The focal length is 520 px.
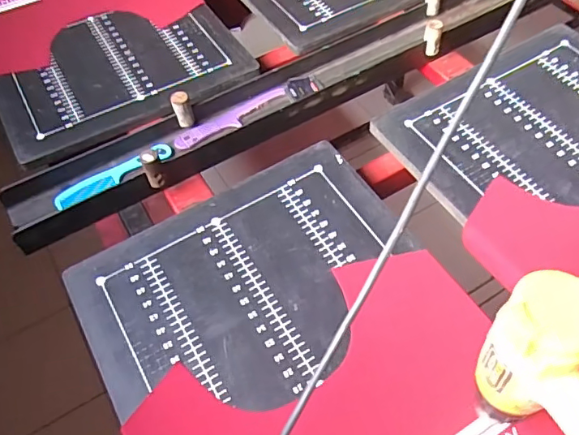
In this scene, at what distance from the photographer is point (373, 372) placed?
22.18 inches

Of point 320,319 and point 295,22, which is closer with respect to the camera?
point 320,319

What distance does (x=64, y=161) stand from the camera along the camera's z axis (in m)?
0.739

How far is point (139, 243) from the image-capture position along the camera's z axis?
669 mm

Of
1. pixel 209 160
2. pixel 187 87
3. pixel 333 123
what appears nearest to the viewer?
pixel 209 160

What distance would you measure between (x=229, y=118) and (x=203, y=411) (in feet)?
1.395

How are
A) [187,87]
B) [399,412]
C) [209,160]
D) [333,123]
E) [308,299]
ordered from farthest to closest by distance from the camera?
[333,123], [187,87], [209,160], [308,299], [399,412]

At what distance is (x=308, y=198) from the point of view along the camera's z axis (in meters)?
0.697

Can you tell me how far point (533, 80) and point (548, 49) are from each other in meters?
0.091

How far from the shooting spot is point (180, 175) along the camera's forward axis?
72.1 centimetres

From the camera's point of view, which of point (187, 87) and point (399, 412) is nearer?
point (399, 412)

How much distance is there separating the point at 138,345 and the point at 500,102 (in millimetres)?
622

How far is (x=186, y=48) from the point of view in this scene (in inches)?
35.65

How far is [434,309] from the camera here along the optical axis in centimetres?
57.5

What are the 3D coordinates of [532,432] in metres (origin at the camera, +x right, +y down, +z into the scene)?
(0.241, 0.213, 0.514)

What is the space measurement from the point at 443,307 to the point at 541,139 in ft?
1.080

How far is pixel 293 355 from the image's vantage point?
1.894 ft

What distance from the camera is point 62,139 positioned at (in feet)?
2.581

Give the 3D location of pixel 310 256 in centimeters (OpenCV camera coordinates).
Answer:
(2.6, 4.9, 64.6)

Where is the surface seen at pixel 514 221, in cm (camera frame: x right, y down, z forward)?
(28.8, 0.5, 66.2)

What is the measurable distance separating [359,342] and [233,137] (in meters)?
0.348

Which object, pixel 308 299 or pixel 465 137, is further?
pixel 465 137

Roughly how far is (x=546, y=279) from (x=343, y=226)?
33.5 cm
